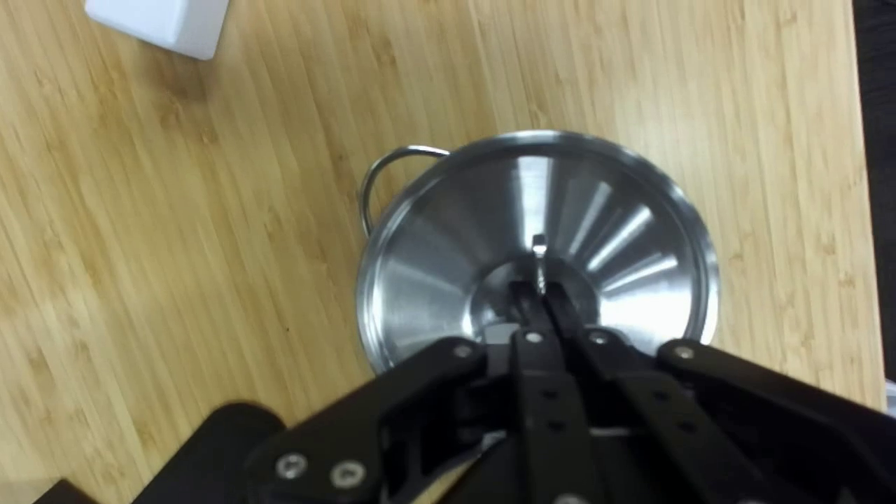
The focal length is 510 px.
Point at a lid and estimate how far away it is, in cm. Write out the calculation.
Position in the image: (435, 258)
Edges: (362, 258), (708, 233)
Apparent size = √((708 - 362)² + (258 - 233)²) = 347 px
True size ≈ 11.6 cm
Distance = focal length × true size / apparent size = 510 × 11.6 / 347 = 17.0 cm
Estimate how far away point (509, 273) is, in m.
0.173
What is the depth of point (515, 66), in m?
0.229
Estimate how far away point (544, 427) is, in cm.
8.7
